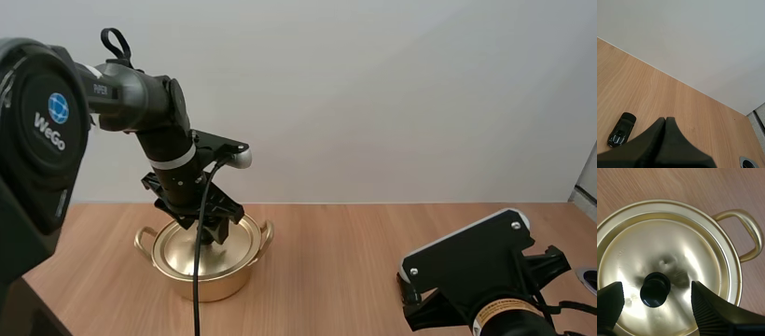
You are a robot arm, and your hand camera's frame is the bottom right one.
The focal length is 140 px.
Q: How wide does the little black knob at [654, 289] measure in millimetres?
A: Around 23 millimetres.
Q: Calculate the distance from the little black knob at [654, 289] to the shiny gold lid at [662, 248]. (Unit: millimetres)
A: Around 46 millimetres.
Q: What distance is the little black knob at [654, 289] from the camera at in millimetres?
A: Around 114 millimetres.
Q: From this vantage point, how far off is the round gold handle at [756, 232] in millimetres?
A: Around 112 millimetres.
